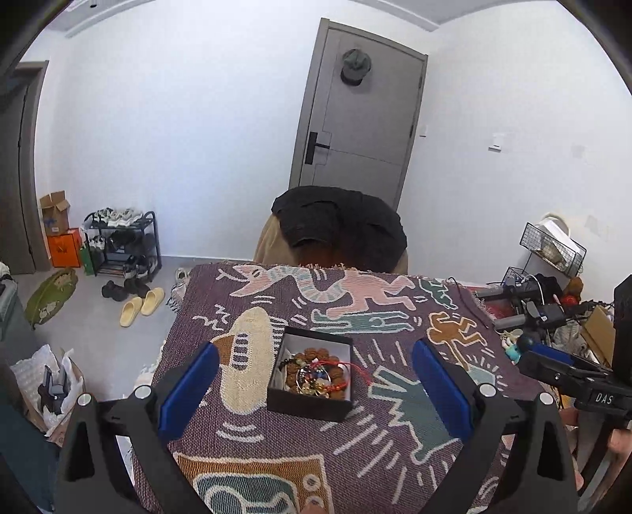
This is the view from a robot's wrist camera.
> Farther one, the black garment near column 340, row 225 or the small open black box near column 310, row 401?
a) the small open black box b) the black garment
b
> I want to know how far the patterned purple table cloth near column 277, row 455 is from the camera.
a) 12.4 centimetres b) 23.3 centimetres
b
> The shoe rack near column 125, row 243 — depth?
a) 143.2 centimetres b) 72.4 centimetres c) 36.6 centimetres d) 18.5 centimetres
a
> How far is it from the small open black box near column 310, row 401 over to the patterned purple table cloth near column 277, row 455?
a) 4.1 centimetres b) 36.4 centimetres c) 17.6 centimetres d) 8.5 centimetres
d
